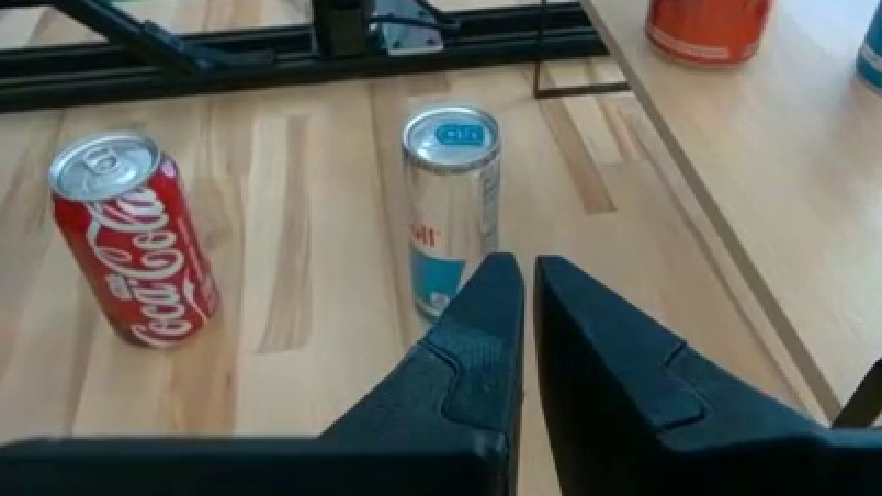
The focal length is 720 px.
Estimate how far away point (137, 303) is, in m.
0.392
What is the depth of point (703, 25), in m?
0.379
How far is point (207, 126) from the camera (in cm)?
59.0
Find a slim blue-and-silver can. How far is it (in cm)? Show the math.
Position in the image: (450, 141)
Edge pixels: (409, 213), (498, 207)
Size in pixels = sqrt((498 - 409)**2 + (213 - 207)**2) = 89 px
Physical size ~ 4.8 cm
Depth = focal length * physical size / size in pixels = 720 * 4.8 / 89 = 38.8 cm
